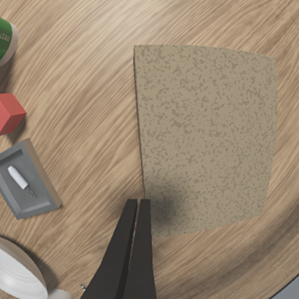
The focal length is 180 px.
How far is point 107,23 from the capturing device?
16.2cm

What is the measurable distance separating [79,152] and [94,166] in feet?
0.079

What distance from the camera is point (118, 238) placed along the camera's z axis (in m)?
0.070

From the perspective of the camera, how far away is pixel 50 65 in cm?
16.8

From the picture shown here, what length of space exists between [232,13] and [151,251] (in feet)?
0.862

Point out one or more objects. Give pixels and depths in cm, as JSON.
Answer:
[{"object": "box", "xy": [204, 134], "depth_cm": 14.2}, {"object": "tray", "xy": [12, 190], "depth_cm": 19.9}, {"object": "block", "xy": [3, 113], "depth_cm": 14.4}, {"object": "plug", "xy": [20, 180], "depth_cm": 18.7}, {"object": "bowl", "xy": [6, 266], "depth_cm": 23.5}]

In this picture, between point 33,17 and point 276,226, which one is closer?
point 33,17

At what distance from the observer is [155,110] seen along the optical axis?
13.3 centimetres

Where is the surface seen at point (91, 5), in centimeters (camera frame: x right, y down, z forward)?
(-6.8, -16.7, 15.3)

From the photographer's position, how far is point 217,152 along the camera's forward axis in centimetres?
14.7

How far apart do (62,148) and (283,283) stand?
802 millimetres

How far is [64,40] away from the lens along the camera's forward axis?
16.2 centimetres

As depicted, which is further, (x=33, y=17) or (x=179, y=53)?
(x=33, y=17)

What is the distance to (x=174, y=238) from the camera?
0.810 ft

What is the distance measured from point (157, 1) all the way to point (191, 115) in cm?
14.8

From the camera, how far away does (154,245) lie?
247mm

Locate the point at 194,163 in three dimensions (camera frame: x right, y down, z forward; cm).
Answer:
(3.8, 1.1, 14.7)
